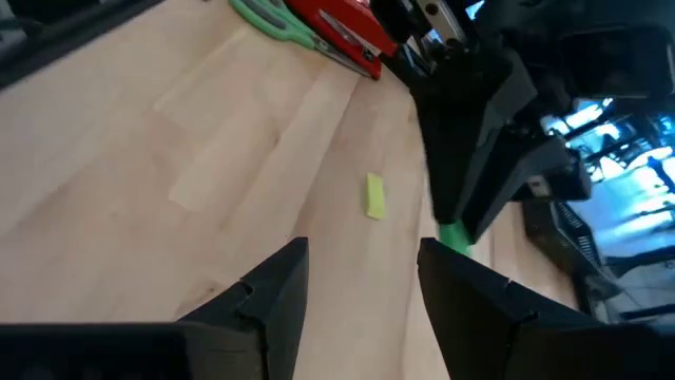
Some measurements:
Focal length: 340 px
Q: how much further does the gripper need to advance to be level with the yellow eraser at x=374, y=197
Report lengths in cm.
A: 24.1
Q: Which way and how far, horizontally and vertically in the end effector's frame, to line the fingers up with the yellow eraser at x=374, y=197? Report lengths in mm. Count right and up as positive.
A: 31, -76
